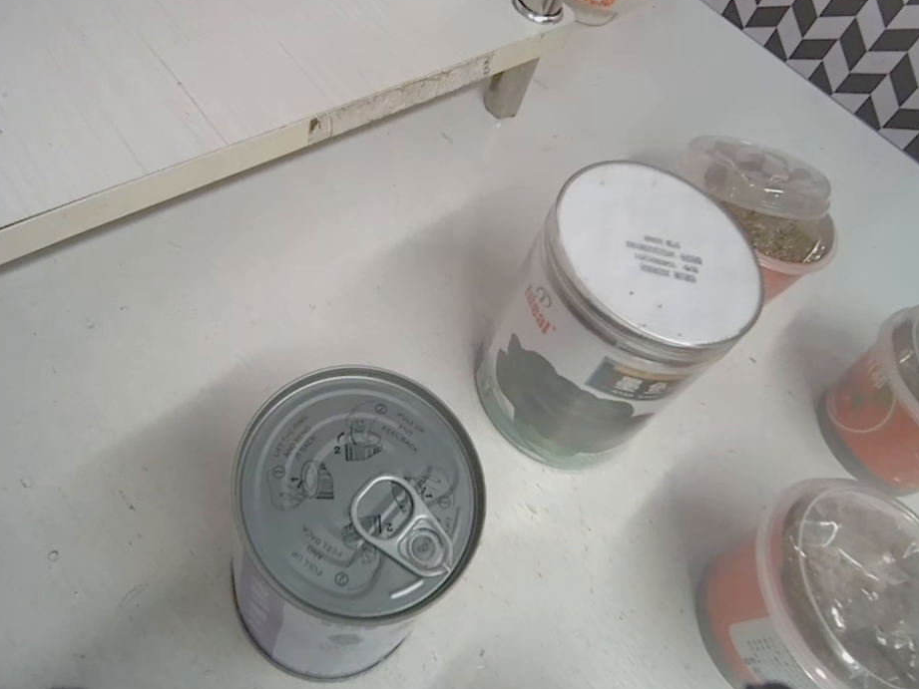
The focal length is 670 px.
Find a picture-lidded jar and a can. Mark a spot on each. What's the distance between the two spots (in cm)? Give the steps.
Picture-lidded jar: pixel (635, 298), depth ≈ 23.5 cm
Can: pixel (355, 477), depth ≈ 19.7 cm
Difference in the image plane ≈ 10.9 cm
Depth difference = 23.5 − 19.7 = 3.8 cm
Distance = √(difference in the image plane² + depth difference²) = √(10.9² + 3.8²) = 11.5 cm
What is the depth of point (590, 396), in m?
0.259
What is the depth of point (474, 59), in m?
0.350
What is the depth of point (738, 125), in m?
0.476
